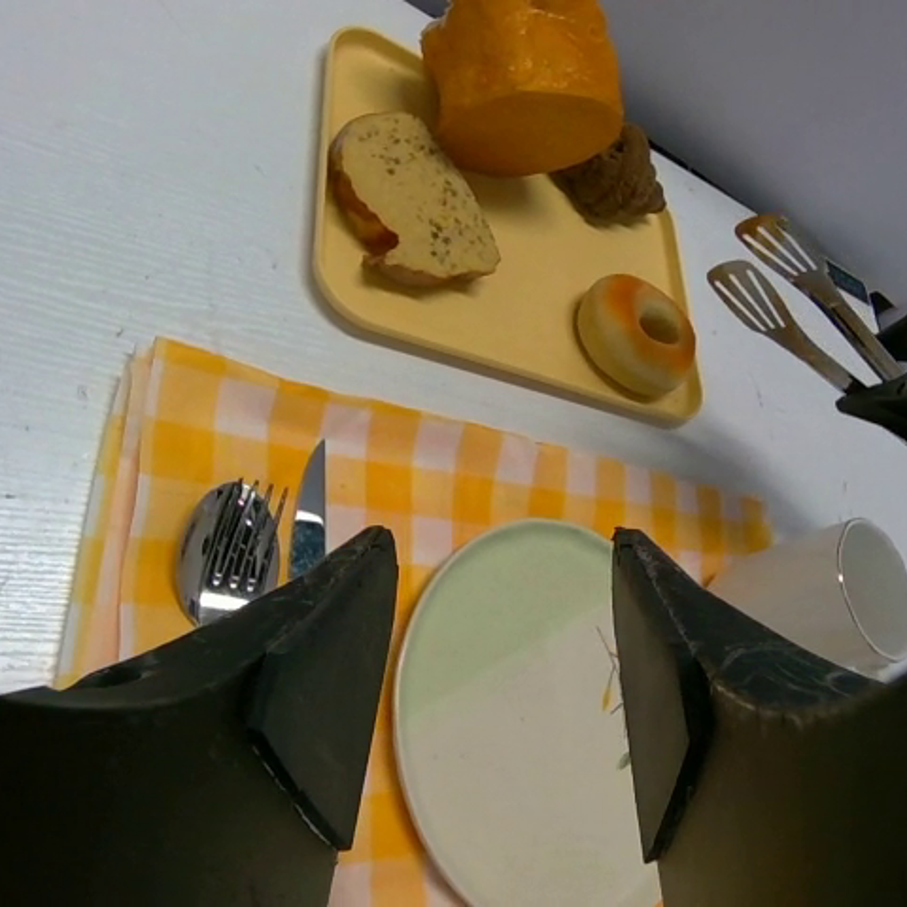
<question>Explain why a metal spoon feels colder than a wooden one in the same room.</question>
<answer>Metal conducts heat away from your hand faster than wood does.</answer>
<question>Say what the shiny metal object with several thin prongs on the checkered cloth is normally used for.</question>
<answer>Picking up and eating food.</answer>
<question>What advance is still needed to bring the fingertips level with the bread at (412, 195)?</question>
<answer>Close to 0.307 meters.</answer>
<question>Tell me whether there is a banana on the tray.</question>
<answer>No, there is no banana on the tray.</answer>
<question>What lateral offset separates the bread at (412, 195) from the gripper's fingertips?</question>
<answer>Should be 0.064 meters to the left.</answer>
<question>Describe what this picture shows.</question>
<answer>A robot gripper hovers over a white table set with a plate, cutlery and a mug on a yellow checkered cloth, beside a tray of bread and a pair of tongs.</answer>
